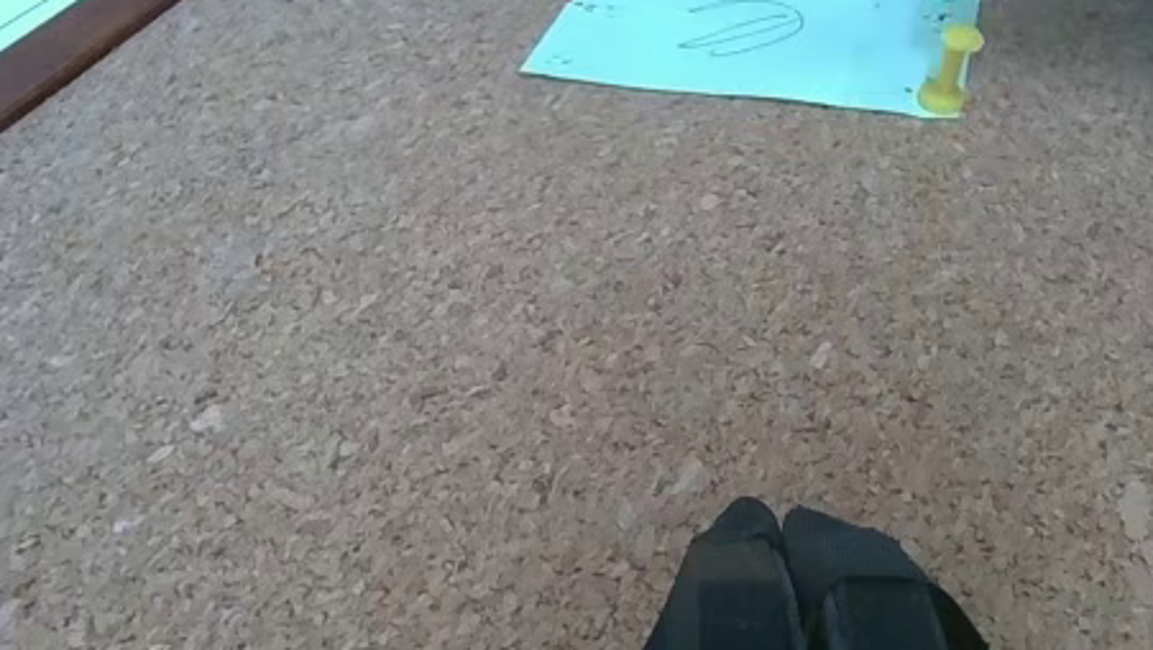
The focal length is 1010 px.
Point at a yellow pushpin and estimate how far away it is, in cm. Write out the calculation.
Pixel: (942, 93)
Opposite edges: (936, 111), (970, 25)
Size in the image = √((970 − 936)² + (111 − 25)²) = 92 px
Physical size ≈ 1.5 cm
Depth = focal length × physical size / size in the image = 1010 × 1.5 / 92 = 16.5 cm
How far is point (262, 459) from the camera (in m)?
0.122
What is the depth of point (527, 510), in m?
0.115
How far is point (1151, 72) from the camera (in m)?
0.169
